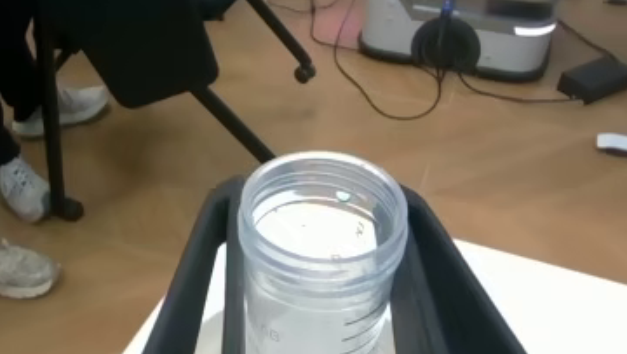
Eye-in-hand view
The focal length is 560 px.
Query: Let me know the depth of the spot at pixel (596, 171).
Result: Roughly 1.456 m from the viewpoint.
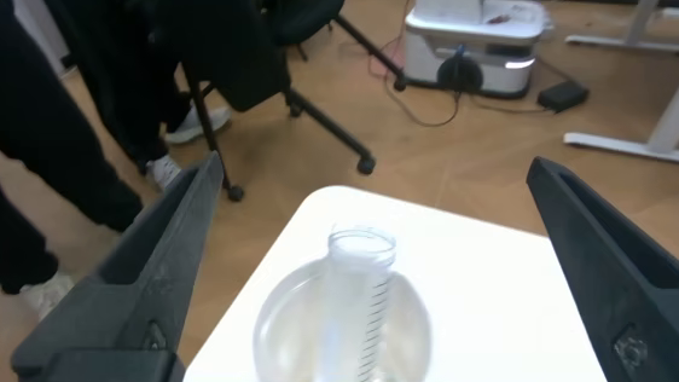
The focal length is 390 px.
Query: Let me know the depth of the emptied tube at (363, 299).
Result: Roughly 0.177 m from the viewpoint.
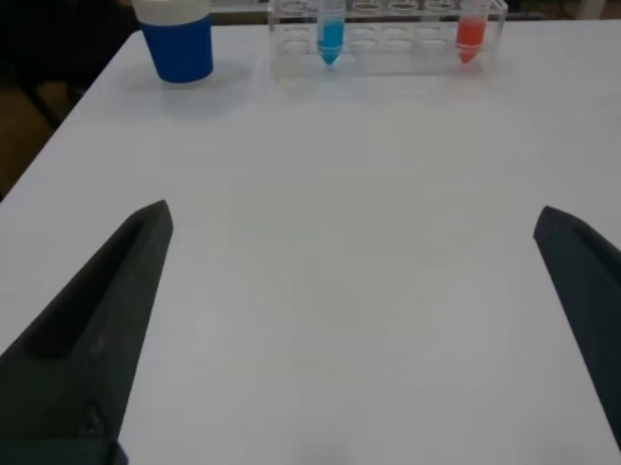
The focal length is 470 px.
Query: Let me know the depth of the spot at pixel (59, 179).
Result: Roughly 0.379 m from the viewpoint.
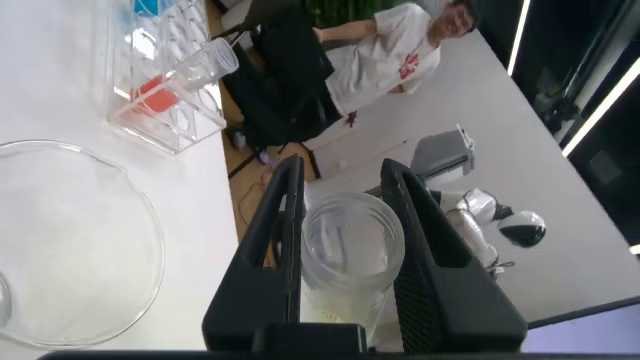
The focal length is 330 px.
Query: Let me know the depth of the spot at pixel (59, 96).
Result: Roughly 0.265 m from the viewpoint.
